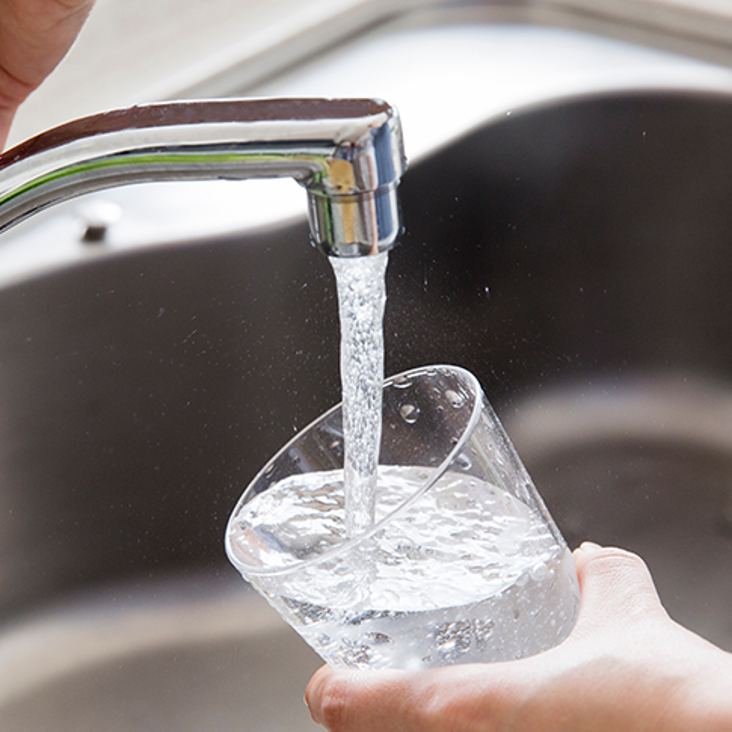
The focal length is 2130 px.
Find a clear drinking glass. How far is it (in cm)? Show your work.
Pixel: (415, 539)
Edges: (236, 509), (572, 563)
Apparent size = sqrt((572 - 236)**2 + (563 - 509)**2) = 340 px
Actual size ~ 9.0 cm
Distance from the camera = focal length * actual size / apparent size = 2130 * 9.0 / 340 = 56.4 cm
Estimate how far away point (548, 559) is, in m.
0.568
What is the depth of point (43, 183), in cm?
53.7
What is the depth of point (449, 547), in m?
0.551
